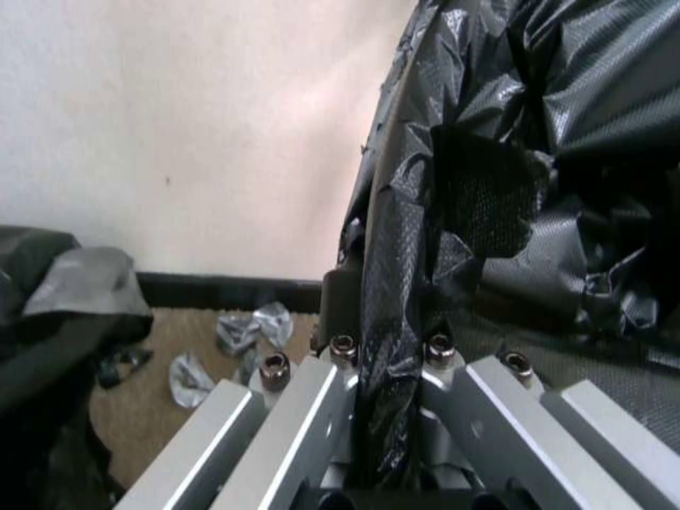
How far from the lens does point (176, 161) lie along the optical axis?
0.365m

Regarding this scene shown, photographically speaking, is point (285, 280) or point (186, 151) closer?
point (186, 151)

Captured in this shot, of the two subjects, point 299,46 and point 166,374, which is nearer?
point 299,46

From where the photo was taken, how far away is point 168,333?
1.515ft

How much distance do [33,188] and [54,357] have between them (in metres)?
0.160

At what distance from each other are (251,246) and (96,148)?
0.184 m

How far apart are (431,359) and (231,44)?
0.970 ft

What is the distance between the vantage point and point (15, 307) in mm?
281

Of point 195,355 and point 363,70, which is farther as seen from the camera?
point 195,355

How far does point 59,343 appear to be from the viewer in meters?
0.284

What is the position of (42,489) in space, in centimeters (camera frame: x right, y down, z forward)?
(-22.8, 13.2, 26.3)

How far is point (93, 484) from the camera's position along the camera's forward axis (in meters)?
0.307

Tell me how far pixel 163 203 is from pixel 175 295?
0.391ft

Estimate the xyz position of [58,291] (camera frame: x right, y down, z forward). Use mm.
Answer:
(-252, 21, 306)

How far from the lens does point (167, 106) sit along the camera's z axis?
0.331 m

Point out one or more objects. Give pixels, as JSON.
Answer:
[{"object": "trash bag", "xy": [496, 177]}]

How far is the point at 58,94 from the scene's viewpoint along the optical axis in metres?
0.307

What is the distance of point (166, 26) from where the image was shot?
29.2 cm
